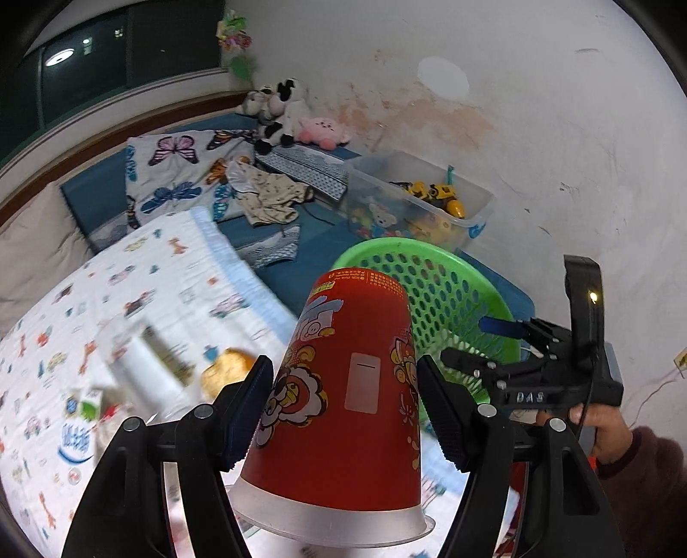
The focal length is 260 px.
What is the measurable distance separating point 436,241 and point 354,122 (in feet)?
2.18

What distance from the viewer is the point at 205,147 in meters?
0.87

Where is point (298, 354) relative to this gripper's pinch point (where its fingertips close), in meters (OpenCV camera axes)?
(-0.017, -0.010, -0.027)

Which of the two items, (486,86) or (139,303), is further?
(486,86)

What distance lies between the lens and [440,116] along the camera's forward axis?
0.71 m

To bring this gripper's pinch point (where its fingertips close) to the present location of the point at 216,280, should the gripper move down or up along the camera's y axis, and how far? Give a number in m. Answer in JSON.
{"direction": "up", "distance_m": 0.050}

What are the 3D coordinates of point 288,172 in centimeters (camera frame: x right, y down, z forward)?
(-23.2, -51.0, 103.0)

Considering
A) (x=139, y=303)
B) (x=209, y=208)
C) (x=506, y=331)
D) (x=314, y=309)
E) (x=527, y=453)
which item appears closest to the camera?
(x=527, y=453)

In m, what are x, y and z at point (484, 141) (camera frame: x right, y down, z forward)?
(0.457, -0.484, 0.660)

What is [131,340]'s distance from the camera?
240 millimetres

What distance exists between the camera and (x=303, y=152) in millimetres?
985

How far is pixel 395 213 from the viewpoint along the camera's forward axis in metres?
0.73

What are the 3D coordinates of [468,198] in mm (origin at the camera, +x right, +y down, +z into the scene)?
(417, -311, 772)

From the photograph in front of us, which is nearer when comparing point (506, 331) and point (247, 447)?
point (247, 447)

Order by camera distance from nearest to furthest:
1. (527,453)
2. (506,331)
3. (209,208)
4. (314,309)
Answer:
1. (527,453)
2. (314,309)
3. (506,331)
4. (209,208)

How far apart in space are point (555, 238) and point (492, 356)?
63.5 cm

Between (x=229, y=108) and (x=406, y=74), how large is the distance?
1.01 m

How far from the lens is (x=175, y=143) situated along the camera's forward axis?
0.77 metres

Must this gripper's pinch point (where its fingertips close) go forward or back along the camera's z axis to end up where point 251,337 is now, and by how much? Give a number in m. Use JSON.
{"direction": "forward", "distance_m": 0.137}

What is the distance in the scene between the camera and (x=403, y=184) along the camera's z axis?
0.83 meters

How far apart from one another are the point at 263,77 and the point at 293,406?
5.520 feet

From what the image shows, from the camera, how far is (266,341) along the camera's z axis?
26.7 cm

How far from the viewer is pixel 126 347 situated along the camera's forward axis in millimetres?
232

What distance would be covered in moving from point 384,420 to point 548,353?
0.602 feet

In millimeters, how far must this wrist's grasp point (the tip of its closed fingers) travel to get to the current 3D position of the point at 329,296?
35

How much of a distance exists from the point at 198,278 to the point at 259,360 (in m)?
0.27

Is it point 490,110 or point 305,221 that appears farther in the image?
point 305,221
